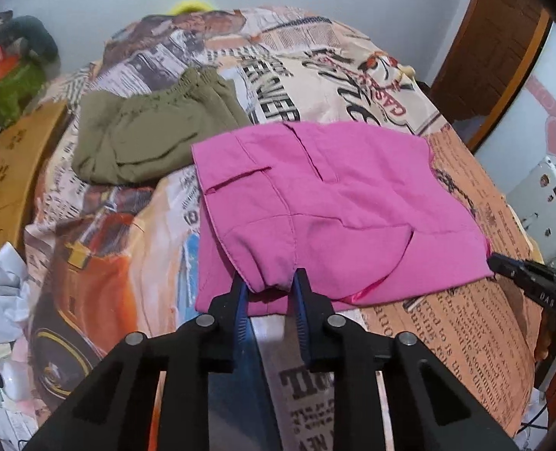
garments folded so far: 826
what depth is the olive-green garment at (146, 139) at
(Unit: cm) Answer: The estimated depth of the olive-green garment at (146, 139) from the camera is 26.6cm.
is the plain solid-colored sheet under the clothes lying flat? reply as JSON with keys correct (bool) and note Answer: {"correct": false, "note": "The sheet under the clothes is patterned with prints, not plain."}
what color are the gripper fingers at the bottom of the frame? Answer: The gripper fingers are black.
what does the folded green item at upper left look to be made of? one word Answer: Fabric
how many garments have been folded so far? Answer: So far 826 garments have been folded.
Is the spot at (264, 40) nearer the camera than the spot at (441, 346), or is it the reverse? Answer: Of the spot at (264, 40) and the spot at (441, 346), the shallower in depth is the spot at (441, 346).
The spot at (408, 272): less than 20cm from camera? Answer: yes
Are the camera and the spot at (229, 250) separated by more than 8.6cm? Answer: yes
